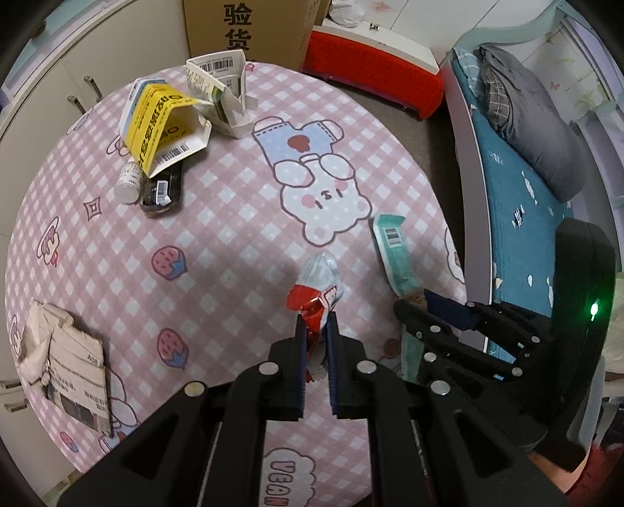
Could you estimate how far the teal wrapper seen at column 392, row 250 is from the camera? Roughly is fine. About 8 inches
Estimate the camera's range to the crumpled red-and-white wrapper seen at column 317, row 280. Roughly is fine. About 5 inches
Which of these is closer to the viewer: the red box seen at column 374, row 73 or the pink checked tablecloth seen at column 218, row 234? The pink checked tablecloth
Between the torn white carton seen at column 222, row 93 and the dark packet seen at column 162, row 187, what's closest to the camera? The torn white carton
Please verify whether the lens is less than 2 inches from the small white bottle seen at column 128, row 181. No
